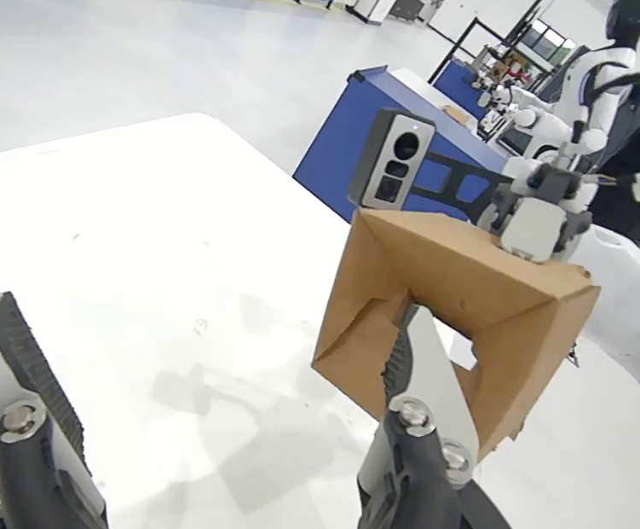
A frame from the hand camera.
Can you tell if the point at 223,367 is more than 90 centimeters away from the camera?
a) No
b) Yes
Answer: a)
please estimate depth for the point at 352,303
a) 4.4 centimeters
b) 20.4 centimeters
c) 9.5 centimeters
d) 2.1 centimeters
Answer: b)
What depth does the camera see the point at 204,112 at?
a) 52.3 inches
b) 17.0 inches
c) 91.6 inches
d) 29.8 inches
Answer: c)
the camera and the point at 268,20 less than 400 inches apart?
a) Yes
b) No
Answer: a)
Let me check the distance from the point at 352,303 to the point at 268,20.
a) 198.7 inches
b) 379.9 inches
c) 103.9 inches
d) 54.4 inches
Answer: a)
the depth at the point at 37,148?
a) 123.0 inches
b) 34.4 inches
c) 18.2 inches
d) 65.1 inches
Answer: c)
